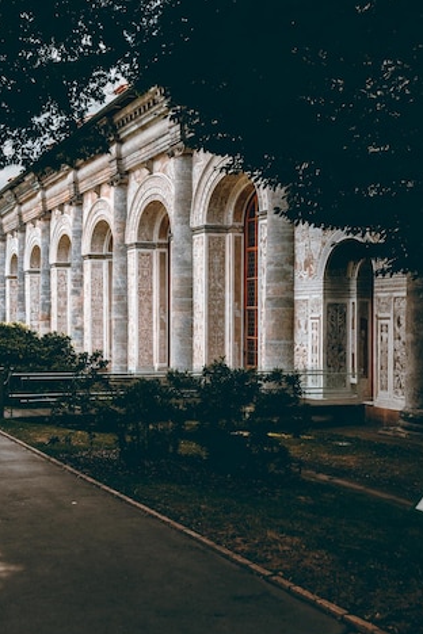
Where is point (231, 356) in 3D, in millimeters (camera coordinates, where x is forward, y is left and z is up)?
(19847, -499, -1015)

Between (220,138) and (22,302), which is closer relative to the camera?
(220,138)

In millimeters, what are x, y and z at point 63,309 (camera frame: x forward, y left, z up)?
(31963, 6067, 306)

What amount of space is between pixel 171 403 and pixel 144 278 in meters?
13.8

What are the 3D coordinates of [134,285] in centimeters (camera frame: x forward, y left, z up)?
(2399, 235, 98)

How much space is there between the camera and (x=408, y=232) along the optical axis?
6.83 metres

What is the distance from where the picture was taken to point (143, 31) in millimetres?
7465

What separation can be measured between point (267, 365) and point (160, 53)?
10700mm

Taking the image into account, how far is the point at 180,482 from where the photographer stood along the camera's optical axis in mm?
9544

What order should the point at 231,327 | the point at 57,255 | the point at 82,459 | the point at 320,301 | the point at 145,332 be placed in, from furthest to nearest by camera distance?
the point at 57,255
the point at 145,332
the point at 231,327
the point at 320,301
the point at 82,459

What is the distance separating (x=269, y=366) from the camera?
16.8 m

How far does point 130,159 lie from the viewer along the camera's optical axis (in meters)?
23.3

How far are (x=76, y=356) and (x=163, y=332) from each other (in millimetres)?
4304

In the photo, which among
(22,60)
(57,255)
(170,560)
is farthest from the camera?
(57,255)

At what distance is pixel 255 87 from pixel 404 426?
8424mm

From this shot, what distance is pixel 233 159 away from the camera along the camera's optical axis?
737 centimetres

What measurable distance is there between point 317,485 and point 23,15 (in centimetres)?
635

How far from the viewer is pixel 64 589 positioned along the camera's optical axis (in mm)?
5644

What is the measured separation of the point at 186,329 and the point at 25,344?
4.43m

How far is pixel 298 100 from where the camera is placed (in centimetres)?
647

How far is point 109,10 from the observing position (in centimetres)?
773

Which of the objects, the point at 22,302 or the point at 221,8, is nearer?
the point at 221,8
